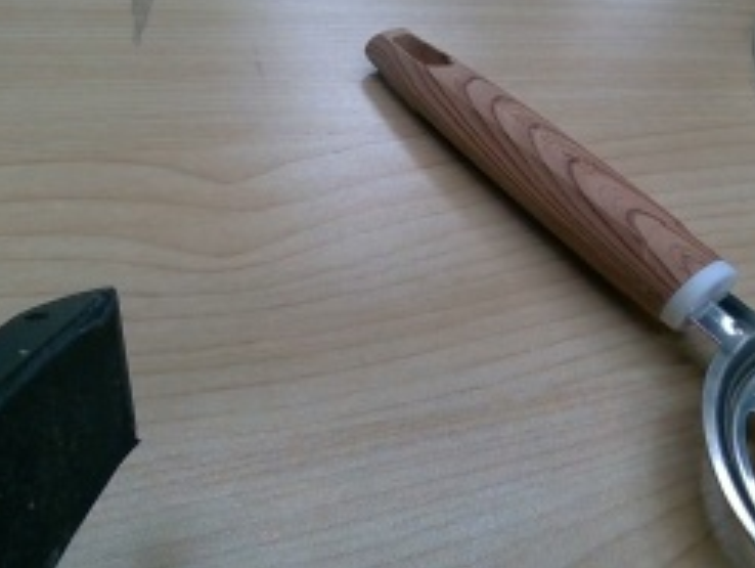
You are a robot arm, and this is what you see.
At what distance from the camera does the handle at (621, 231) appear?
It's roughly 0.145 m from the lens.
How wide does the handle at (621, 231) measure?
Around 0.019 m across.
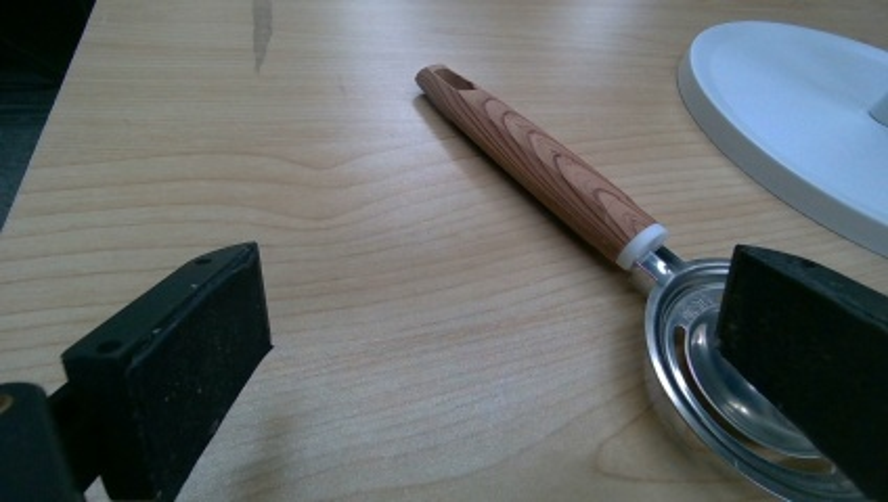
At what distance from the camera does the handle at (579, 193) appear?
It's roughly 0.149 m from the lens.
